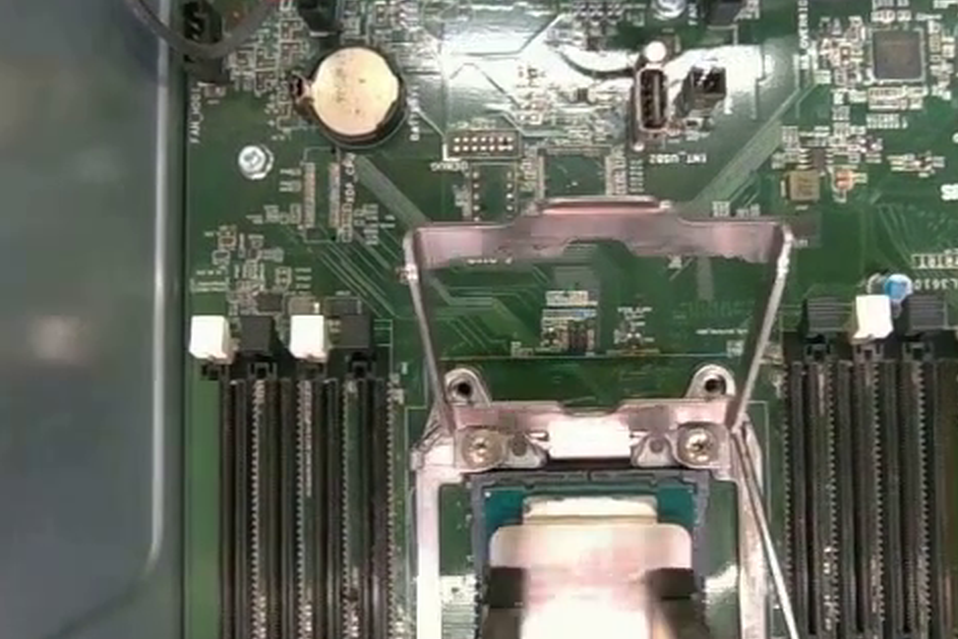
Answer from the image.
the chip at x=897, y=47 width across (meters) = 0.012
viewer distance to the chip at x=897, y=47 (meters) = 0.182
